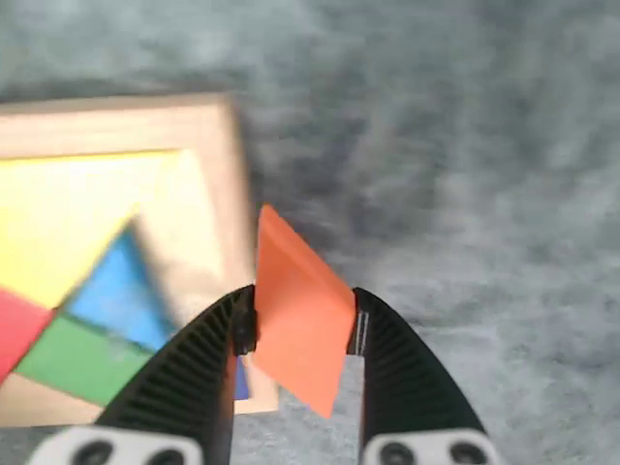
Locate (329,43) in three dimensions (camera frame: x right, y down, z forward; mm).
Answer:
(2, -43, 99)

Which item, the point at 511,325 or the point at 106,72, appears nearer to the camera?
the point at 106,72

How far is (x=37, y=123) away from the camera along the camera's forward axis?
0.098 meters

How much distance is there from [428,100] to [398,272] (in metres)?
0.056

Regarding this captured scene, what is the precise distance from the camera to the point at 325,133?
0.111 metres

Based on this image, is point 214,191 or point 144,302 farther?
point 144,302

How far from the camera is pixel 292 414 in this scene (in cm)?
18.8

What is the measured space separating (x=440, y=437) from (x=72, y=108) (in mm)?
103

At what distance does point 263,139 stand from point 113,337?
0.082 metres

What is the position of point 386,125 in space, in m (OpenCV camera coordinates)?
(0.017, -0.027, 0.110)

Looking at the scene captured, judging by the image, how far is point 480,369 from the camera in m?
0.172

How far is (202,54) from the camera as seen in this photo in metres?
0.100

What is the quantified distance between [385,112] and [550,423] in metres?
0.171

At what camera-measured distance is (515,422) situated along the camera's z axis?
197mm

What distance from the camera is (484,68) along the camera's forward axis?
10.3 cm

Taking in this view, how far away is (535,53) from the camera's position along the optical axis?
0.101m

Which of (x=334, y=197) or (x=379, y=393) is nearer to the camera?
(x=379, y=393)

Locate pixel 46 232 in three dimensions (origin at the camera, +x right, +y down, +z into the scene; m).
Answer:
(-0.072, 0.000, 0.115)

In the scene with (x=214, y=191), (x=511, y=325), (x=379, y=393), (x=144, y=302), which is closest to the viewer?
(x=379, y=393)

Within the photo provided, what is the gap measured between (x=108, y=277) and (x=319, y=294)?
2.44 inches

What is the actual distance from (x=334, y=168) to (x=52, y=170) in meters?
0.069

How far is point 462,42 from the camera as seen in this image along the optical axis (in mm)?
100

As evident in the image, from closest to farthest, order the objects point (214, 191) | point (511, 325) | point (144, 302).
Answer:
point (214, 191), point (144, 302), point (511, 325)
